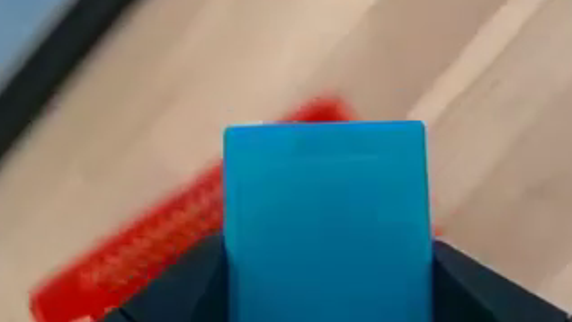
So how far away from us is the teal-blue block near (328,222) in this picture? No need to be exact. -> 4 inches
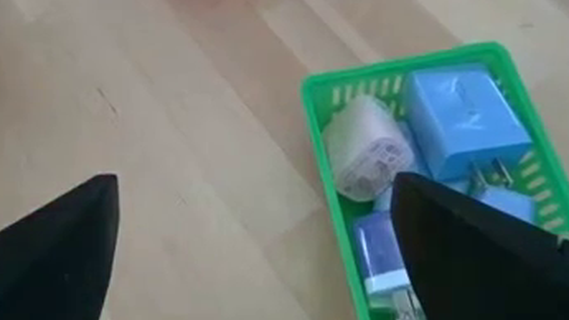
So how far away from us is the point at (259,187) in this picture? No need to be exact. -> 13 inches
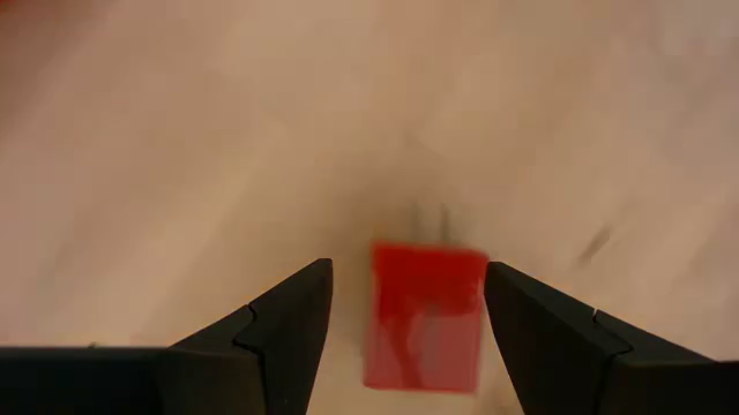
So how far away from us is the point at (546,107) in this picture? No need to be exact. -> 7 inches
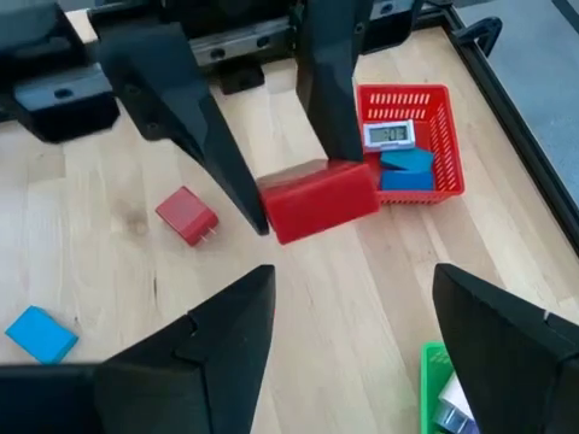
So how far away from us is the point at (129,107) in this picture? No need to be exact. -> 6 inches
